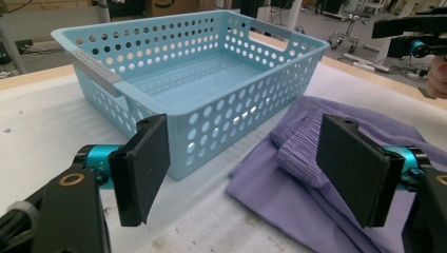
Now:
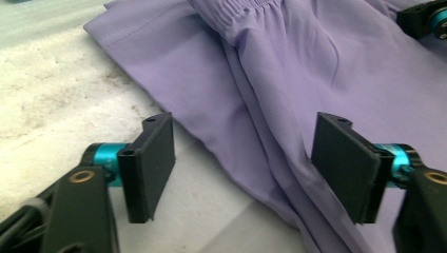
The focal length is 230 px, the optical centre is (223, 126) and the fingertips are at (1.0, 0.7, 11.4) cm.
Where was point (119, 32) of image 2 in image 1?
[246, 189]
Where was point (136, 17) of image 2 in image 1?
[250, 177]
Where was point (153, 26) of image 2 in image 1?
[261, 181]
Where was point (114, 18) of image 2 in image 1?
[239, 181]
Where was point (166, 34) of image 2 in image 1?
[271, 184]
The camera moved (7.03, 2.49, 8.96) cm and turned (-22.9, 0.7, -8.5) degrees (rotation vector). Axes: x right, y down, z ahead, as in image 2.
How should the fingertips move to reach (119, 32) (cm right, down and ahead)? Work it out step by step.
Match in image 1: (246, 189)
Lens distortion: small
Corrected for the turn = (246, 189) rotated by (22.9, -0.7, 8.5) degrees = (240, 98)
Shift in x = 240 − 119 = 121 px
Pixels from centre = 240 − 223 = 17 px
Depth = (focal length × move right − pixels from centre × move ahead) / shift = (230 × 7.03 − 17 × 8.96) / 121 = (1616.9 − 152.32) / 121 = 1464.58 / 121 = 12.1 cm
Right of the camera = (x − centre x) × depth / focal length = (119 − 223) × 12.1 / 230 = -5.5 cm
Down from the camera = (y − centre y) × depth / focal length = (32 − 126) × 12.1 / 230 = -4.9 cm
From the fingertips = (right, down, depth) − fingertips = (-5.5, -4.9, 12.1) − (1.0, 0.7, 11.4) = (-6.5, -5.6, 0.7) cm
Would closing now pinch that exact spot? no
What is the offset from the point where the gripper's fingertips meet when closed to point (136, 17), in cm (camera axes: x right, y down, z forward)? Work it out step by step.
Match in image 1: (250, 177)
Lens distortion: small
Corrected for the turn = (250, 177) rotated by (22.9, -0.7, 8.5) degrees = (246, 87)
Shift in x = 246 − 136 = 110 px
Pixels from centre = 246 − 223 = 23 px
Depth = (focal length × move right − pixels from centre × move ahead) / shift = (230 × 7.03 − 23 × 8.96) / 110 = (1616.9 − 206.08) / 110 = 1410.82 / 110 = 12.8 cm
Right of the camera = (x − centre x) × depth / focal length = (136 − 223) × 12.8 / 230 = -4.8 cm
Down from the camera = (y − centre y) × depth / focal length = (17 − 126) × 12.8 / 230 = -6.1 cm
From the fingertips = (right, down, depth) − fingertips = (-4.8, -6.1, 12.8) − (1.0, 0.7, 11.4) = (-5.8, -6.8, 1.4) cm
Would closing now pinch that exact spot? no
